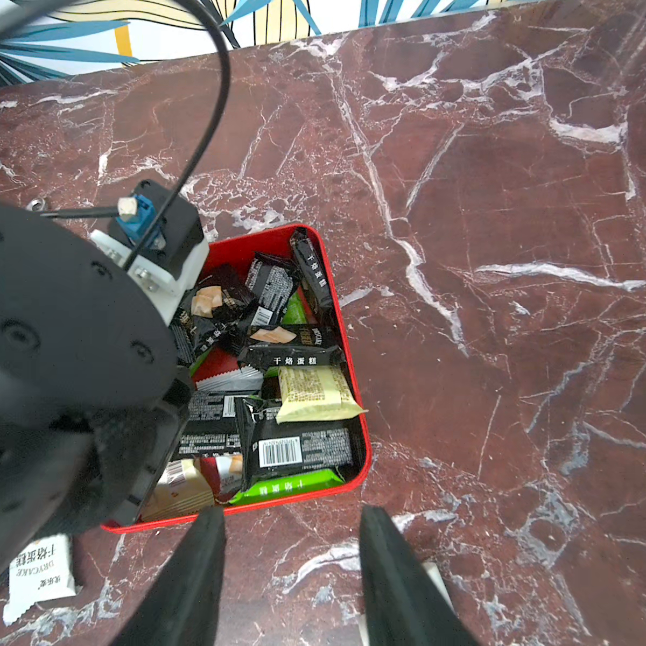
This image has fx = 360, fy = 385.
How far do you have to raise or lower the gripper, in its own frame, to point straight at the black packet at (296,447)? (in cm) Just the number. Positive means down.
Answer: 9
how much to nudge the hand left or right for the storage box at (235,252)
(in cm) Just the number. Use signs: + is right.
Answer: -5
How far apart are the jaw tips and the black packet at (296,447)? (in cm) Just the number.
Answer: 14
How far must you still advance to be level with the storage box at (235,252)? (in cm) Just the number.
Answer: 23
